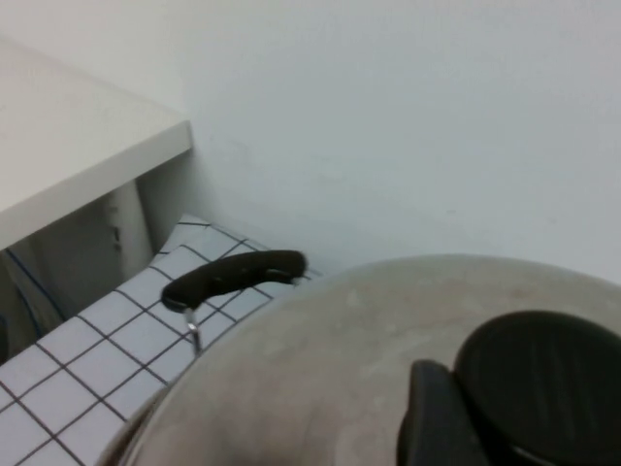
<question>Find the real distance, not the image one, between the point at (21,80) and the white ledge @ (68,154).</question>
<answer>Roughly 19.3 centimeters.</answer>
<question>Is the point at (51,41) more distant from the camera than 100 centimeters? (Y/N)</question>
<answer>N.</answer>
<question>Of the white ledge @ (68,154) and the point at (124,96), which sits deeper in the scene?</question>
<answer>The point at (124,96).</answer>
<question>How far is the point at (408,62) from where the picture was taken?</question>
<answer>Roughly 41.6 centimeters.</answer>
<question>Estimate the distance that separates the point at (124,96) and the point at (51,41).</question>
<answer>Roughly 12.8 centimeters.</answer>
